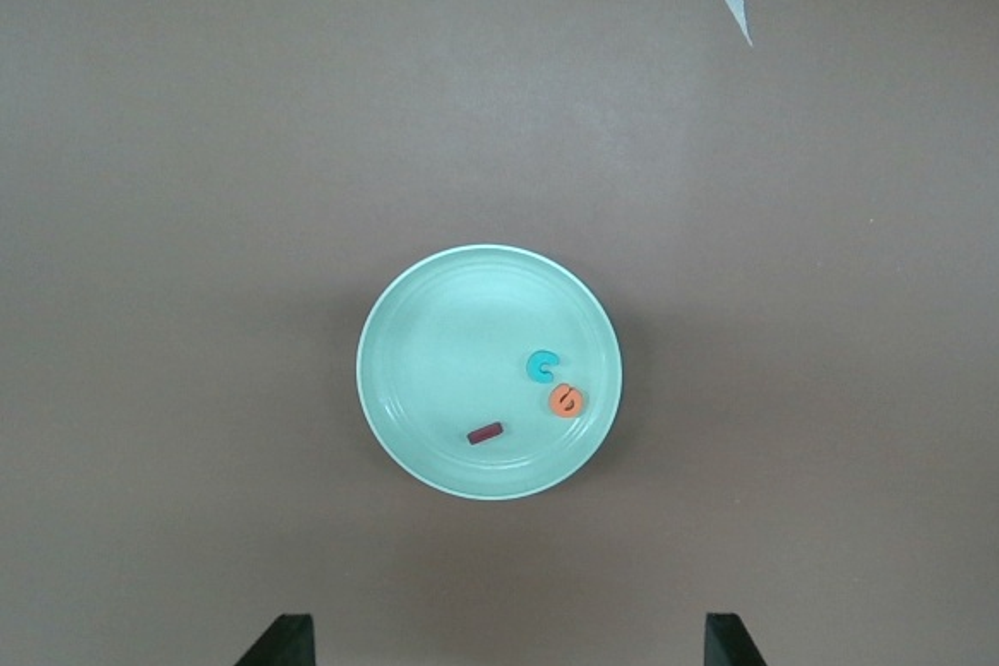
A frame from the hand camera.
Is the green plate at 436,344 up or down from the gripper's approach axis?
Up
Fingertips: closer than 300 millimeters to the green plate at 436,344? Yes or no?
No
